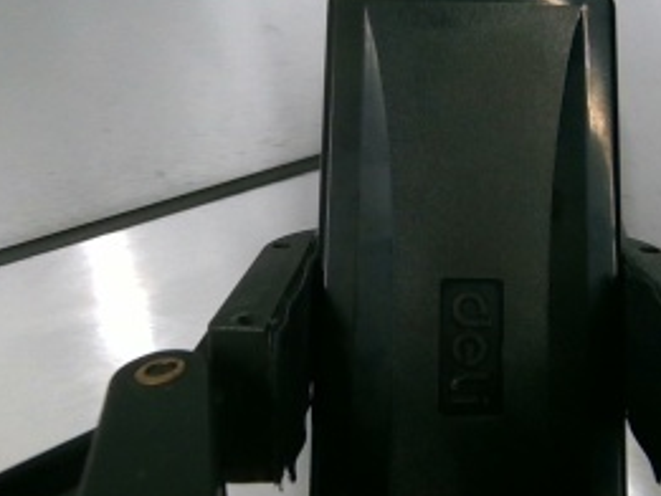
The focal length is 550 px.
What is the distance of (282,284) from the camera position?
7.3 centimetres

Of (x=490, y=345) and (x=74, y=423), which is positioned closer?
(x=490, y=345)

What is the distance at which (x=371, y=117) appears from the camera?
7.8 cm

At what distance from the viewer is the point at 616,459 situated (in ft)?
0.232

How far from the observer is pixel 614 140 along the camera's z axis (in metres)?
0.075

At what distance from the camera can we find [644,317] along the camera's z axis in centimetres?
6.8

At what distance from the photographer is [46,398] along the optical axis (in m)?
0.118

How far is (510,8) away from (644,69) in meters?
0.068

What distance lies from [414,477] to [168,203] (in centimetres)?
7.7

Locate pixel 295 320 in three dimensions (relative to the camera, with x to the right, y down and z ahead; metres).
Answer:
(-0.004, 0.009, 0.070)

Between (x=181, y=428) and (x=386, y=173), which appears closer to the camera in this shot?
(x=181, y=428)

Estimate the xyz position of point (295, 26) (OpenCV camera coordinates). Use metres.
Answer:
(-0.008, -0.051, 0.126)

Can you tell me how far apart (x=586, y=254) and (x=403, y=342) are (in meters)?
0.028

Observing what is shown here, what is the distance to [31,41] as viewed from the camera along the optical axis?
12.7cm

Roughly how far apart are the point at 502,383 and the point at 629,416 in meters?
0.018

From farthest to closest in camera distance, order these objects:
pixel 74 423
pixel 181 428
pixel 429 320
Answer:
pixel 74 423 > pixel 429 320 > pixel 181 428

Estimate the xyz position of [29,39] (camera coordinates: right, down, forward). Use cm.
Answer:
(-6.5, -4.6, 12.7)

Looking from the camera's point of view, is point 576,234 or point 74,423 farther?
point 74,423

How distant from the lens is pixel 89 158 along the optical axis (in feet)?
0.409

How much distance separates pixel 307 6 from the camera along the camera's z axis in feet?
0.413

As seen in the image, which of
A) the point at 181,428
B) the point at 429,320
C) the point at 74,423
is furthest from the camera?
the point at 74,423

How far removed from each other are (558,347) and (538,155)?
1.06 inches

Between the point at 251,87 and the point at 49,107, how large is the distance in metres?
0.043
